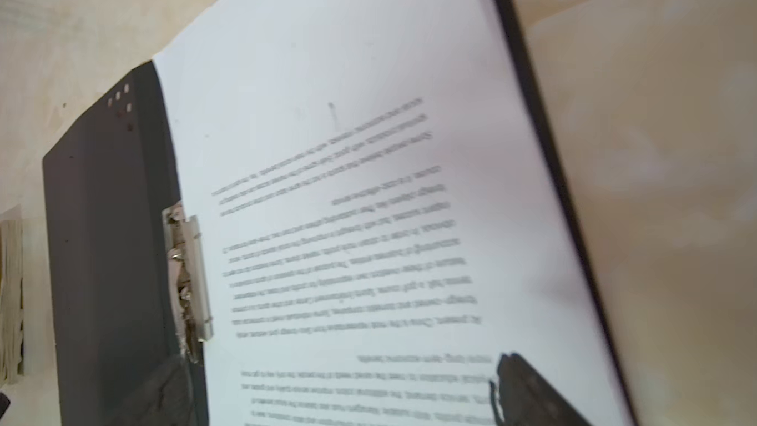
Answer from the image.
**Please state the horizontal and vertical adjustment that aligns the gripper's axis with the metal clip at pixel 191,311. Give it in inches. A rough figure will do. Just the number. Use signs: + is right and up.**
-4, -4

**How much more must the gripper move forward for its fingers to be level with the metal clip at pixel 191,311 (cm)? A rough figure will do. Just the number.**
11

